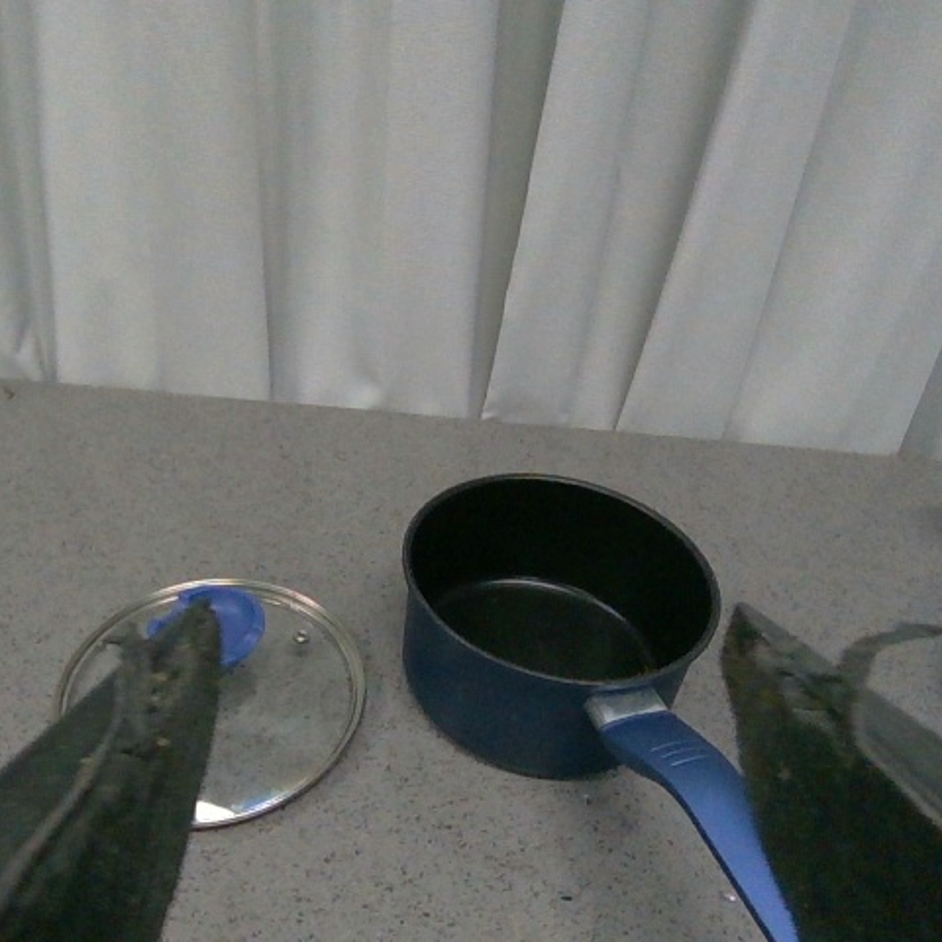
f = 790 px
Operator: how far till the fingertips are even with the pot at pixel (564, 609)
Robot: About 32.2 centimeters
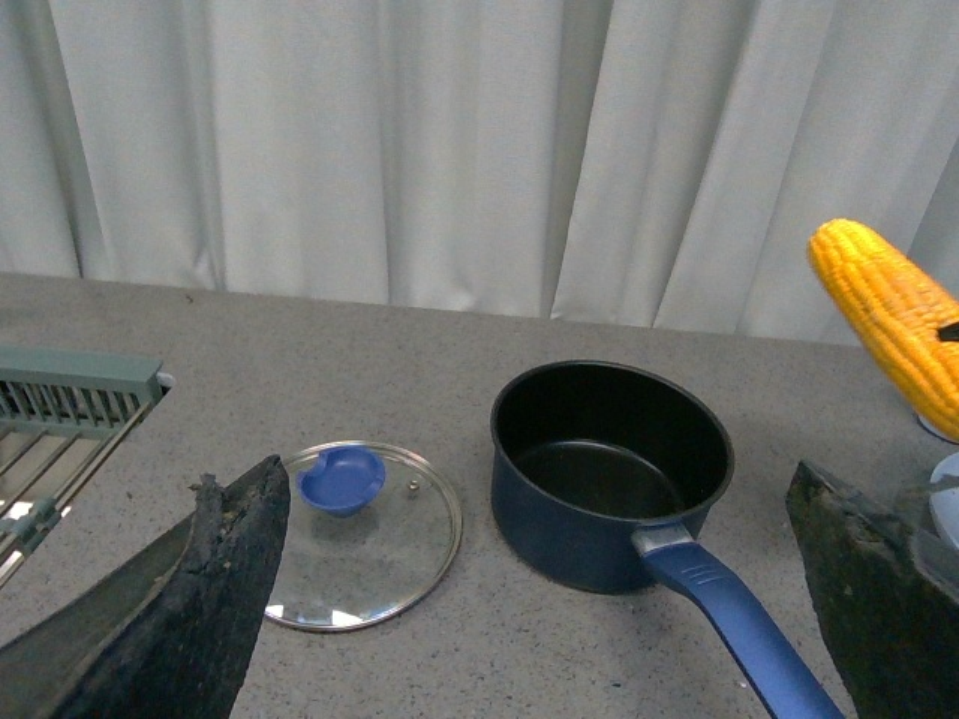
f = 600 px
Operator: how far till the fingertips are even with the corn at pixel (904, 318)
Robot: About 20.2 centimeters
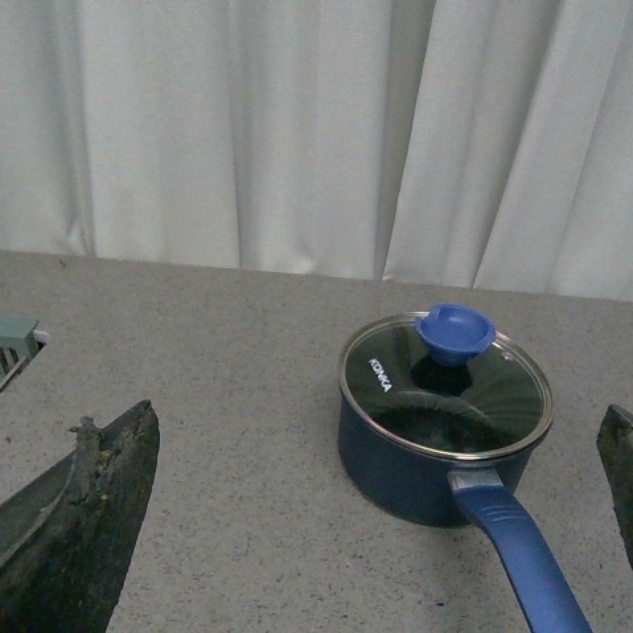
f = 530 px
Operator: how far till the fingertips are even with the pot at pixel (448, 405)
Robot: About 22.7 centimeters
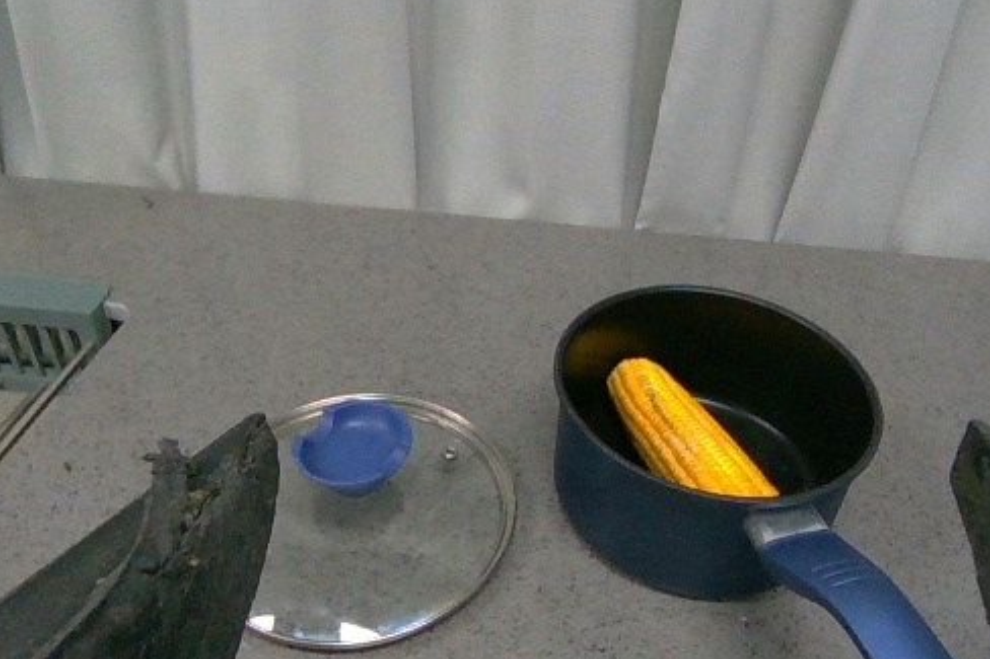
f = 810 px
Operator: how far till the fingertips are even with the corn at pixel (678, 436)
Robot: About 25.5 centimeters
